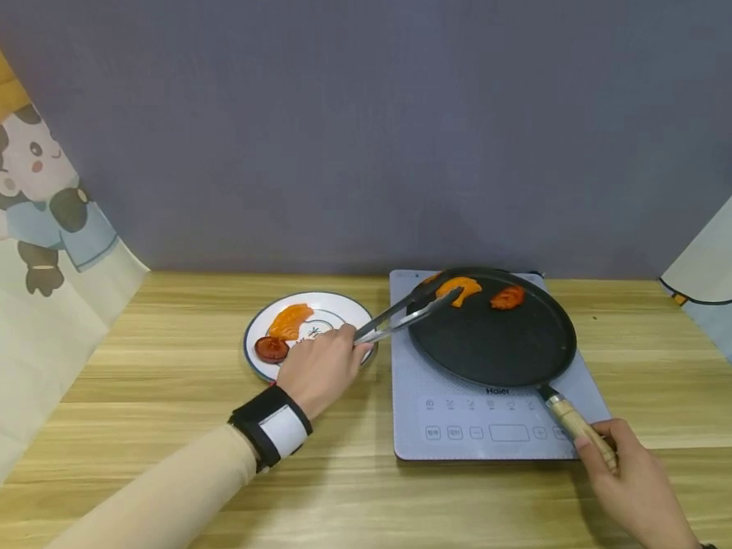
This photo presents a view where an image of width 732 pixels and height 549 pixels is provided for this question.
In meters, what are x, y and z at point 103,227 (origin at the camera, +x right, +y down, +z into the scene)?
(-0.390, -0.079, 0.603)

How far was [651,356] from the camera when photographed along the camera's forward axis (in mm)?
591

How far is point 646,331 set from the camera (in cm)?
64.2

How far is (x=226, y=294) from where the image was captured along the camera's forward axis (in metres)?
0.69

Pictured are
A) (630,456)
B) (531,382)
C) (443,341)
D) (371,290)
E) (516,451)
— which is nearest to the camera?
(630,456)

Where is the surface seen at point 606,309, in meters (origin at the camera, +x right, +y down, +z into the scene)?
(0.448, 0.074, 0.682)

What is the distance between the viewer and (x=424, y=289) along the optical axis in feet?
1.93

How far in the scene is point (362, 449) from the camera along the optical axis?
0.48m

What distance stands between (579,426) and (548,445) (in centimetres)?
4.9

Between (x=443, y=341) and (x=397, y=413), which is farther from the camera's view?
(x=443, y=341)

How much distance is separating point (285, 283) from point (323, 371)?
0.32m

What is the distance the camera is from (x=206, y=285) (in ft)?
2.32

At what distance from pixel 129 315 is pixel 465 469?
22.21 inches

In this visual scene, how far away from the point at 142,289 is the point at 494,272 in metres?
0.62

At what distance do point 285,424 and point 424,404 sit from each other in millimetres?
186

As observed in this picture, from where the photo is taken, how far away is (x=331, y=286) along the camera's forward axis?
0.70 metres

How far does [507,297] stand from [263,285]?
0.42m

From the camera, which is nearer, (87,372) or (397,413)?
(397,413)

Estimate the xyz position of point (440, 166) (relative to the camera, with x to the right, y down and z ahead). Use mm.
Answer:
(107, -173, 540)

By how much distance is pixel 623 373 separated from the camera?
0.56m

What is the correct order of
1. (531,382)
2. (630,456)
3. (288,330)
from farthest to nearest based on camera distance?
(288,330) → (531,382) → (630,456)

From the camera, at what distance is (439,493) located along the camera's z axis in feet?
1.44

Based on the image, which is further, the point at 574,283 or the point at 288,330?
the point at 574,283
